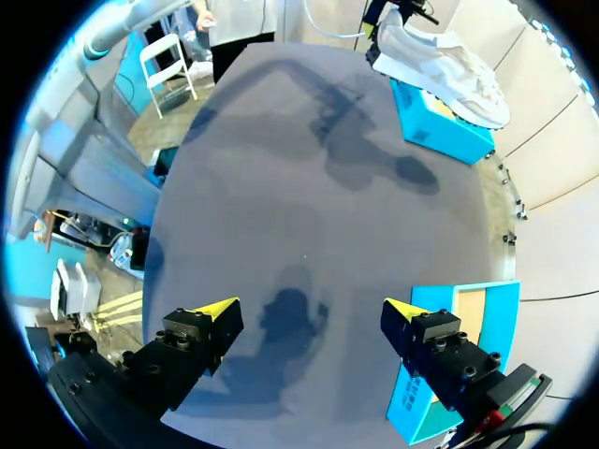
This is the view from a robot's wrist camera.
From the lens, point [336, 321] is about 36.9 centimeters away.
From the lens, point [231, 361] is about 32.9 centimeters away.
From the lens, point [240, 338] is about 34.4 centimeters away.
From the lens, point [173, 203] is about 39.9 centimeters away.
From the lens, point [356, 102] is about 51.4 centimeters away.
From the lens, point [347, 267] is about 39.7 centimeters away.
